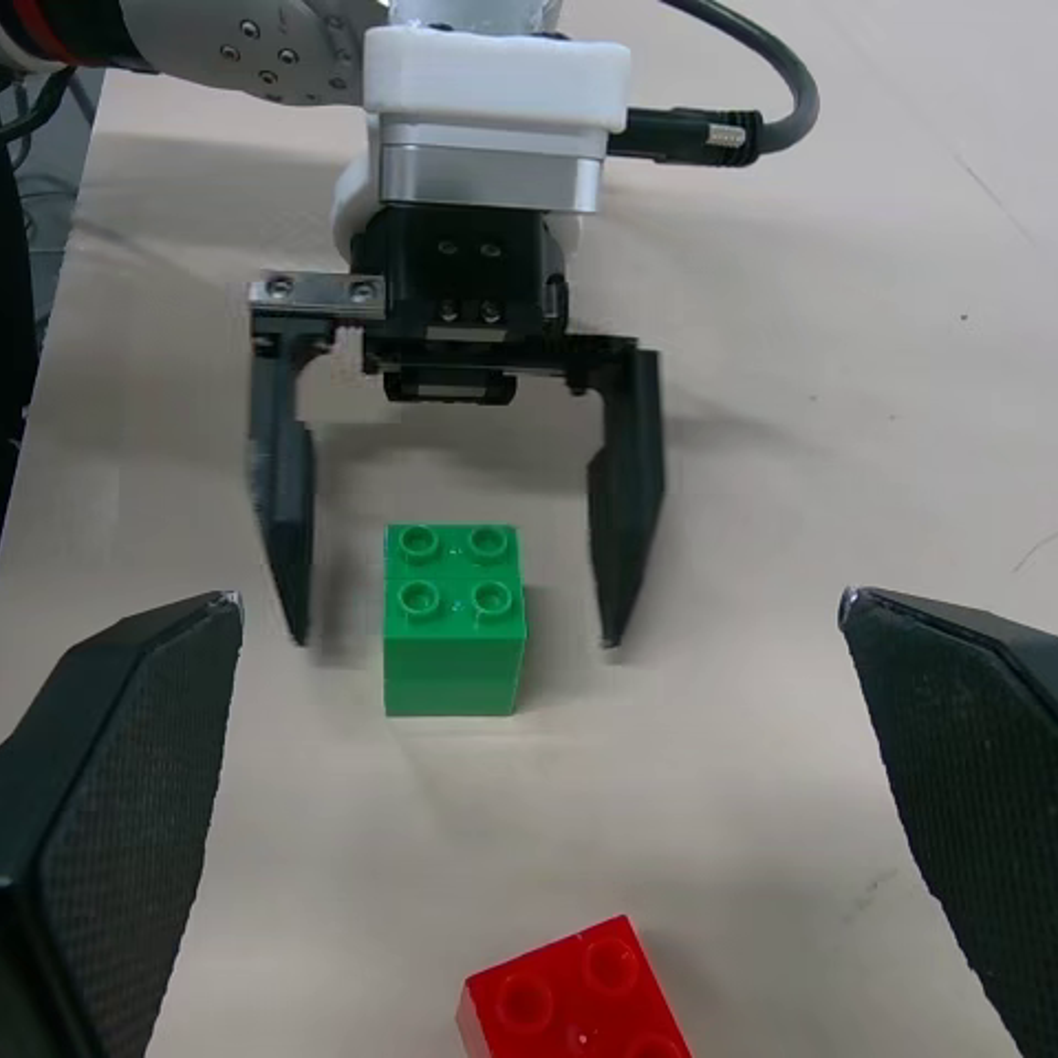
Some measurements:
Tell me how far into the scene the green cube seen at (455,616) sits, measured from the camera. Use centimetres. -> about 18.6 cm
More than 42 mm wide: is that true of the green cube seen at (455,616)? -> no
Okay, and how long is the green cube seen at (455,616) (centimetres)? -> about 4.5 cm
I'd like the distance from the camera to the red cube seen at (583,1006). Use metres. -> about 0.140 m
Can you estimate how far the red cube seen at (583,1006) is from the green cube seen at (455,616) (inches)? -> about 3.1 in
